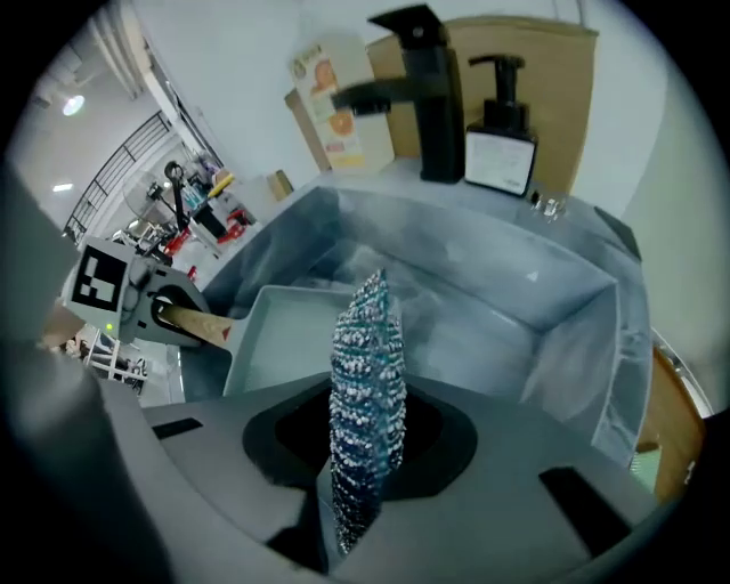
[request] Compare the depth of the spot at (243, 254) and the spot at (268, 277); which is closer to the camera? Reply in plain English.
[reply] In the depth comparison of the spot at (243, 254) and the spot at (268, 277), the closer one is the spot at (243, 254).
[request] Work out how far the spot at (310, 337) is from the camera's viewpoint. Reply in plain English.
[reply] The camera is separated from the spot at (310, 337) by 22.8 cm.
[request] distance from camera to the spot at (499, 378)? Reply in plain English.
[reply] Measured from the camera, the spot at (499, 378) is 15.7 cm away.
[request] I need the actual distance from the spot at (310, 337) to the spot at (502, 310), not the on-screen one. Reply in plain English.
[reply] The straight-line distance between the spot at (310, 337) and the spot at (502, 310) is 26.5 cm.
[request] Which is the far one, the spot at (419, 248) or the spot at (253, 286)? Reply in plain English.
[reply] In terms of distance to the camera, between the spot at (419, 248) and the spot at (253, 286) the larger belongs to the spot at (253, 286).
